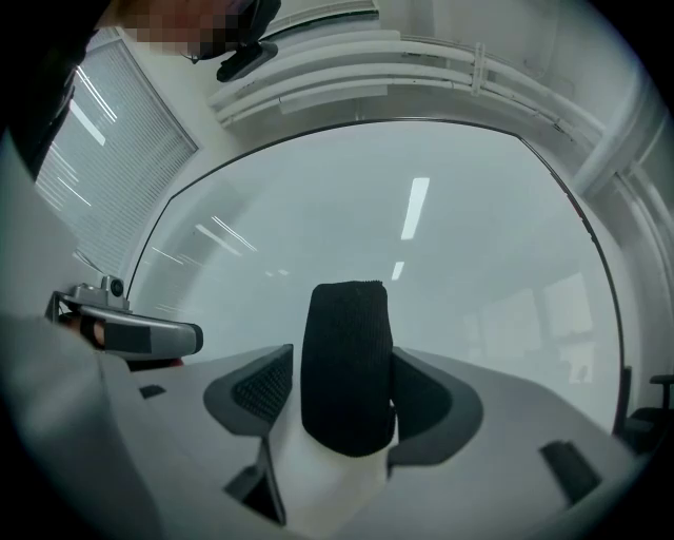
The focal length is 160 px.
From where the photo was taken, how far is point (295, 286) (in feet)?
0.52

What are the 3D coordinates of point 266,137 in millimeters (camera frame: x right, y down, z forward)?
(-570, -1050, 985)

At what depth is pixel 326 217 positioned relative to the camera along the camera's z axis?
0.18 metres

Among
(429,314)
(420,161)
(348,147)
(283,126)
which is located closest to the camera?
(429,314)

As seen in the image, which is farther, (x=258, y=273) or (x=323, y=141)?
(x=323, y=141)

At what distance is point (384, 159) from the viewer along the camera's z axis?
213mm

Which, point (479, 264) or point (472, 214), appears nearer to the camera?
point (479, 264)

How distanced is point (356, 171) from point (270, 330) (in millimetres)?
235

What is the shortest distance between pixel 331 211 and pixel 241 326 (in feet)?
0.55

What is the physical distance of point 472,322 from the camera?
0.11 meters

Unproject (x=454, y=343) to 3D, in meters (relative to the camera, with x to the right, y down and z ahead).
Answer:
(0.096, 0.061, 0.108)

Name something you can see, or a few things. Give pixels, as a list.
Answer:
- eraser [347,358]

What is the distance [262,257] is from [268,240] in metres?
0.02

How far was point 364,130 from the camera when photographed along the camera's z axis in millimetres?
270

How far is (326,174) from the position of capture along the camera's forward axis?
222 millimetres

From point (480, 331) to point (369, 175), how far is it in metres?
0.22

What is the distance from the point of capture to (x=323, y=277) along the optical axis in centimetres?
15.5

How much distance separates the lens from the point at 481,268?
124mm
